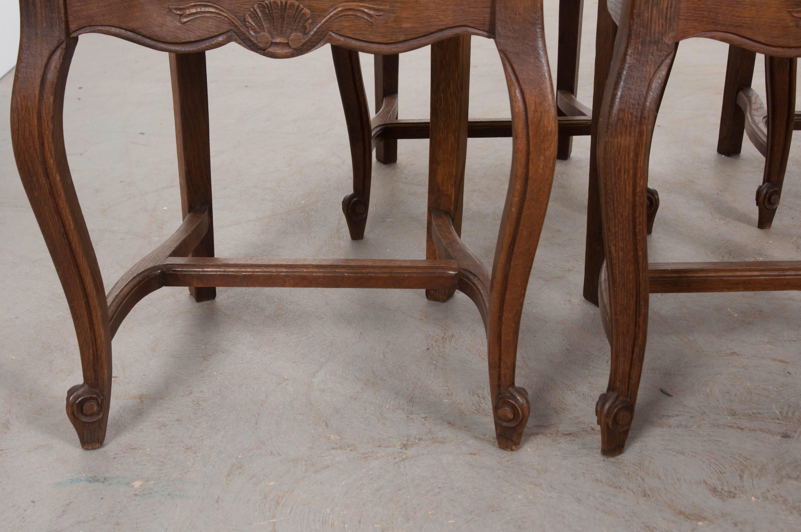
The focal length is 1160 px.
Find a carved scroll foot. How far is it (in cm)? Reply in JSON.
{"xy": [87, 415], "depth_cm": 101.7}
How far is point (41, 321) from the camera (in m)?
1.24
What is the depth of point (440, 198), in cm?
125.4
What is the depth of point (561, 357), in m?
1.17
